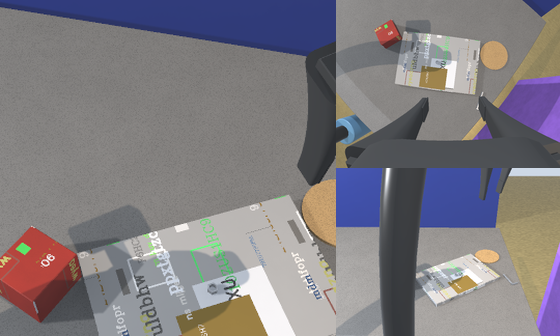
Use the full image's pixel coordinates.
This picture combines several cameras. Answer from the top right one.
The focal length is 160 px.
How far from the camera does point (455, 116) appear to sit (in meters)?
0.461

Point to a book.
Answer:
(450, 66)

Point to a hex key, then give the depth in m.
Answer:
[477,106], 0.458 m

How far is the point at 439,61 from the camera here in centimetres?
45.1

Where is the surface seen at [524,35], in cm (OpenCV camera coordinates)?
(25.7, -15.7, 47.1)

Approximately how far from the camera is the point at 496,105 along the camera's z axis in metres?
1.217

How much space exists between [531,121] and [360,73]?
768 mm

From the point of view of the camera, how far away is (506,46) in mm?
468

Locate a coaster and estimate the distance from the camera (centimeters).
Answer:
(493, 55), 46.2 centimeters

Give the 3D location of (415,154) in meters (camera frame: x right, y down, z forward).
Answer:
(-0.010, 0.022, 0.044)

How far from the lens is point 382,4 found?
0.458 meters

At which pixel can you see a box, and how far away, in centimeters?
[388, 34], 41.4 centimeters

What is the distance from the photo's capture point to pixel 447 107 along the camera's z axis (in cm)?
46.1

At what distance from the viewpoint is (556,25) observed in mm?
1246

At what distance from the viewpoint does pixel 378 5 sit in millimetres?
458
